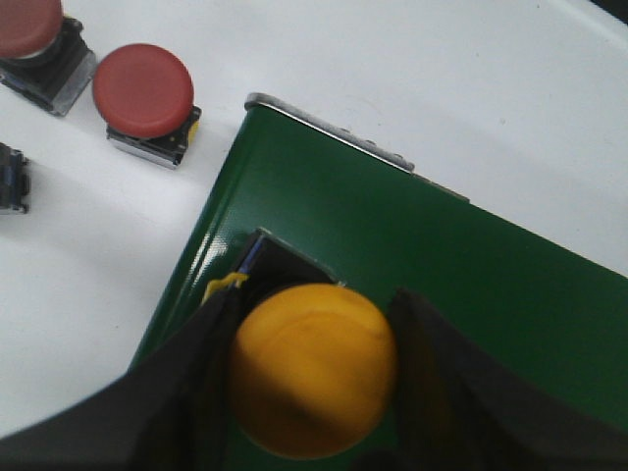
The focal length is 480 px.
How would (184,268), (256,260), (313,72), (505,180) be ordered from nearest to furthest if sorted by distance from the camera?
(256,260) < (184,268) < (313,72) < (505,180)

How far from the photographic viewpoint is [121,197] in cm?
25.7

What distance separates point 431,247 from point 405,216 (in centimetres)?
1.9

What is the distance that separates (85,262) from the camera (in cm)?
24.9

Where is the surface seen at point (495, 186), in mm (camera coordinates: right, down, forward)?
(117, -17, 313)

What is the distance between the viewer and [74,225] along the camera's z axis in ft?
0.821

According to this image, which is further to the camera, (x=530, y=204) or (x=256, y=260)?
(x=530, y=204)

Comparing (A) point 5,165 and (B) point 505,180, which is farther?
(B) point 505,180

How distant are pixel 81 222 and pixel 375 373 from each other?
0.659ft

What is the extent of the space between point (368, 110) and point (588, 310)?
16.2 cm

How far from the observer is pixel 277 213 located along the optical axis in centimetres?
20.5

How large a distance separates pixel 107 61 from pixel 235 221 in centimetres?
8.0

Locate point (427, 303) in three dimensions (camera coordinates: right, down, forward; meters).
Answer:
(0.026, 0.021, 0.112)

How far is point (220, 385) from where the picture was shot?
10.4cm

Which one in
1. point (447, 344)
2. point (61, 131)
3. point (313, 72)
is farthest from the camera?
point (313, 72)

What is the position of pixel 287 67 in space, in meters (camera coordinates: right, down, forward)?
(-0.017, -0.088, 0.288)

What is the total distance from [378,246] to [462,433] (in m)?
0.138

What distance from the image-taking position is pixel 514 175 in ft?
1.043

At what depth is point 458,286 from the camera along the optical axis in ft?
0.728

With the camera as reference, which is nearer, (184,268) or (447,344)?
(447,344)

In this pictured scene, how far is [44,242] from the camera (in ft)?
0.807

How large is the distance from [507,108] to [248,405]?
0.285m

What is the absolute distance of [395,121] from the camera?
30.1 centimetres
